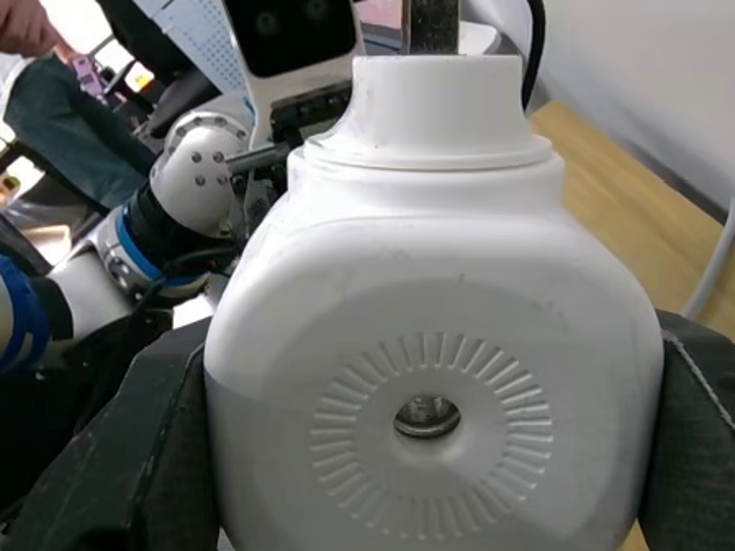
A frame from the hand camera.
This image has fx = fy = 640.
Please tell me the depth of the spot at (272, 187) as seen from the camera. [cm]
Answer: Roughly 24.0 cm from the viewpoint.
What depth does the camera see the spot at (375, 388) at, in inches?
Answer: Estimated at 3.0 in.
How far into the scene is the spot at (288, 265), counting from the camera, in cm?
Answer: That's 7.2 cm.
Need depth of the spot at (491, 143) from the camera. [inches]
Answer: Roughly 3.0 in from the viewpoint.
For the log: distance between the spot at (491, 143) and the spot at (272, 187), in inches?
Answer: roughly 6.7 in
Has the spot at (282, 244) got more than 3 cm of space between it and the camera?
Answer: Yes
